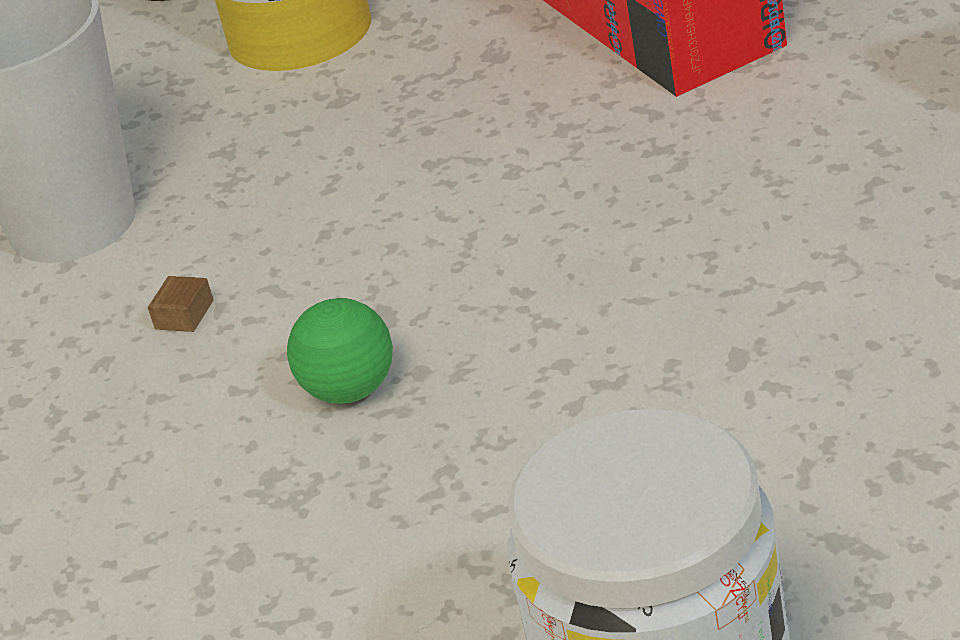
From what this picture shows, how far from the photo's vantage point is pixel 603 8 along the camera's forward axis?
108.4 cm

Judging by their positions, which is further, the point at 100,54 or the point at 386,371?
the point at 100,54

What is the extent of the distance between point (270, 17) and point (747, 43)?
239 mm

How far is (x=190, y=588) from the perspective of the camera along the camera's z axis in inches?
33.27

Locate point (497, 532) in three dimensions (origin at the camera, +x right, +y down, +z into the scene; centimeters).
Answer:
(0.7, 8.0, 84.0)

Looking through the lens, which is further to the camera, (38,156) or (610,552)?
(38,156)

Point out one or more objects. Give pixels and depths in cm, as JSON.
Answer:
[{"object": "block", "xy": [180, 303], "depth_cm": 96.7}, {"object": "ball", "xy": [339, 350], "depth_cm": 88.8}]

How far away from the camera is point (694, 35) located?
1.04 metres

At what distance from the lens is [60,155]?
996mm

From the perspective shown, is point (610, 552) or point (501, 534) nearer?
point (610, 552)

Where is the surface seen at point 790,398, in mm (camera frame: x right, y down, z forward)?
(120, 30, 871)

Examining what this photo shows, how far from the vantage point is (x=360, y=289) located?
0.98m

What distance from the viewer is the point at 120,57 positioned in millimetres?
1178

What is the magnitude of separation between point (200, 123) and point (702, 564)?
1.724ft

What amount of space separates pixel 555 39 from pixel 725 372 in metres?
0.28

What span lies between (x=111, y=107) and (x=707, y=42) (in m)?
0.28

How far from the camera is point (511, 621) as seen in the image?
2.631 ft

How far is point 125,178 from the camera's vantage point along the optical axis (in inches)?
40.86
